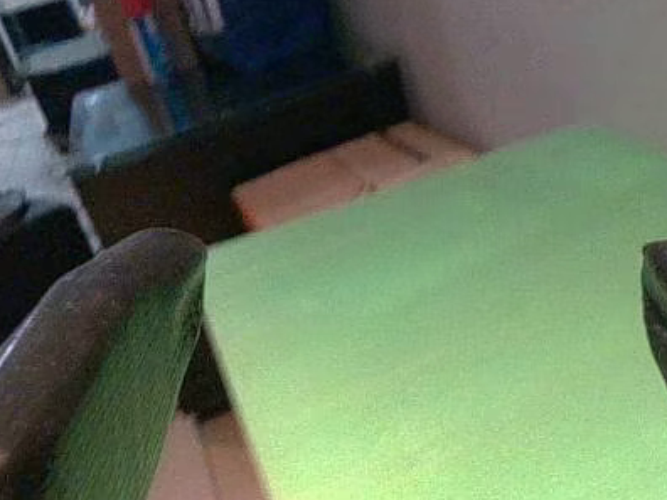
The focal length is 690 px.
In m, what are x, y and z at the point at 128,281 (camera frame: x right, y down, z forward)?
(-0.023, 0.004, 0.080)

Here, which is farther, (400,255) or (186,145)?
(186,145)

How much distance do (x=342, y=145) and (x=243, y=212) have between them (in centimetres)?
18.6

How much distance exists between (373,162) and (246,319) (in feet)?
1.53

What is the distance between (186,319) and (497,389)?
0.35 metres

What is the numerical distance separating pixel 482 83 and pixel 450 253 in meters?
0.38

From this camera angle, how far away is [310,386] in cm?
45.0

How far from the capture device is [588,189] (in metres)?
0.59

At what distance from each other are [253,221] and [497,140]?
0.34m

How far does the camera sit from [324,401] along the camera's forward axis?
0.43 meters

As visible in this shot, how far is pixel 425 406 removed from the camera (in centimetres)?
41.4

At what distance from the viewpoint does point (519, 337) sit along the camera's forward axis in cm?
44.6

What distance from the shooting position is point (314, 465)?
0.39 metres

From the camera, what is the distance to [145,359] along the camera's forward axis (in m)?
0.08

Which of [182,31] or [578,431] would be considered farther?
[182,31]

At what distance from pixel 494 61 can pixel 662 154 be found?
10.45 inches

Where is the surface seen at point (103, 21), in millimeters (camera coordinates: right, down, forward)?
(-406, -405, 1195)

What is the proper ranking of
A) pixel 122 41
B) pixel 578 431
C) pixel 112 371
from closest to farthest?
pixel 112 371, pixel 578 431, pixel 122 41

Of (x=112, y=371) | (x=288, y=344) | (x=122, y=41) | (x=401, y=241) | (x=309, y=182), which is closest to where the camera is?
(x=112, y=371)

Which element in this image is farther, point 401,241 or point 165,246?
point 401,241

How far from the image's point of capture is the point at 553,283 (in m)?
0.49

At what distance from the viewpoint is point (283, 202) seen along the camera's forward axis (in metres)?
0.91

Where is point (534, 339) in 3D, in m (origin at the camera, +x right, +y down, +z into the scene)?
(0.132, 0.059, 0.442)
